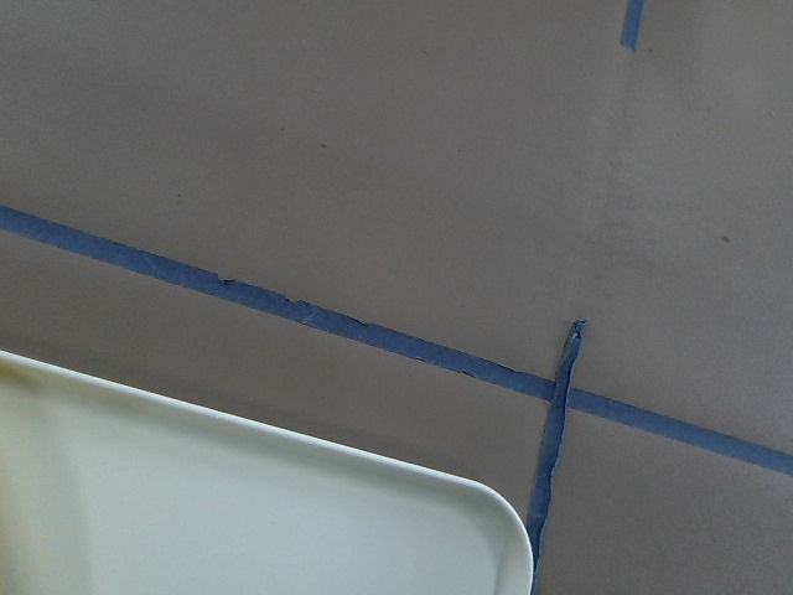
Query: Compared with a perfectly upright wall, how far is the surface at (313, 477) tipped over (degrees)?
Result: 88 deg
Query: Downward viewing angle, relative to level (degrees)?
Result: 72 deg
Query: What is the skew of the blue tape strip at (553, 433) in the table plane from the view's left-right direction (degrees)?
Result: 76 deg
